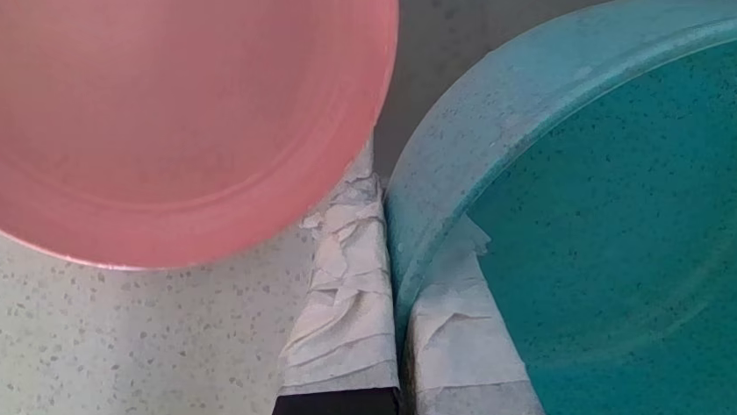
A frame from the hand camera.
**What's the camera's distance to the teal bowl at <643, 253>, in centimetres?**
Somewhere near 17.5 cm.

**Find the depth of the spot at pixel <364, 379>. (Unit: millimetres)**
82 mm, roughly.

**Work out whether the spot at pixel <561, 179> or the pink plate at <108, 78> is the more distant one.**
The pink plate at <108, 78>, I'd say.

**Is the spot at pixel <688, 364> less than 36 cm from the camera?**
Yes.

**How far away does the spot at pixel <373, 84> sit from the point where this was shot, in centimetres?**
24.6 cm.

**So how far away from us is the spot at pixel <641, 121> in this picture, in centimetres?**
15.2 cm.

